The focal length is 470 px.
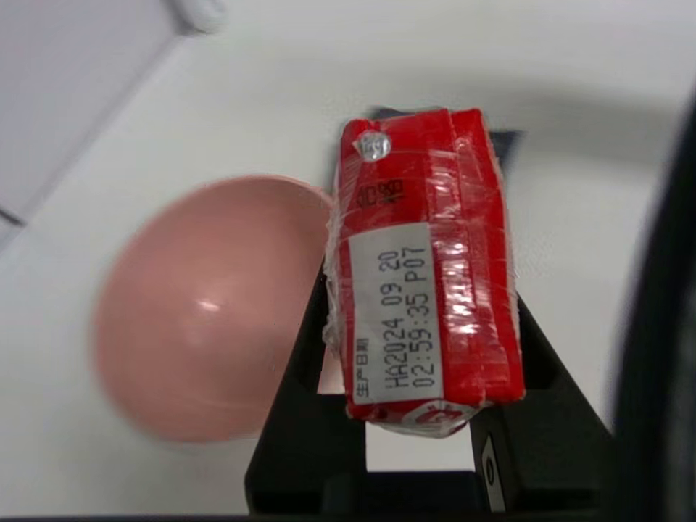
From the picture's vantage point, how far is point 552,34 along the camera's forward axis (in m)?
0.374

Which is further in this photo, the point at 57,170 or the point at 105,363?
the point at 57,170

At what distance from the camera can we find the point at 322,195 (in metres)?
0.261

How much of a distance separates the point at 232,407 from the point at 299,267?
95 mm

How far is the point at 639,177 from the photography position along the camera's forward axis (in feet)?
0.961

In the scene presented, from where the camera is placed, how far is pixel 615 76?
337 mm

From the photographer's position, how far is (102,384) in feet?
0.774

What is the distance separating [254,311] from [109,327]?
0.280ft

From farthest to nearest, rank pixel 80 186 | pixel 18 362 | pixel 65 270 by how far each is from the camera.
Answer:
pixel 80 186 > pixel 65 270 > pixel 18 362

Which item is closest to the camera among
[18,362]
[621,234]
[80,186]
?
[621,234]

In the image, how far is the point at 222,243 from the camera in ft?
1.021

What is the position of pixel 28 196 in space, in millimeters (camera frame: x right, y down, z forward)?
(-282, -57, 428)

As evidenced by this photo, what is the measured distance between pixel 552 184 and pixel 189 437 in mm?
266

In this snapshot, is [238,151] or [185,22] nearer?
[238,151]

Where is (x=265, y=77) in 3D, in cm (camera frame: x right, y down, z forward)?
(-7.6, -17.2, 44.5)

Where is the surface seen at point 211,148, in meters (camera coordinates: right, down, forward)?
(-0.118, -0.098, 0.415)

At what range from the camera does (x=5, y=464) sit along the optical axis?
31.5 centimetres

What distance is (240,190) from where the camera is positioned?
0.287 metres

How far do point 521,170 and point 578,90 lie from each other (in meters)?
0.084

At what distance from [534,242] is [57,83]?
16.50 inches

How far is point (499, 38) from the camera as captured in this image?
1.275 ft

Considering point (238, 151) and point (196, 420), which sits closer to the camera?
point (196, 420)

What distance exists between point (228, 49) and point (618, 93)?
0.365m
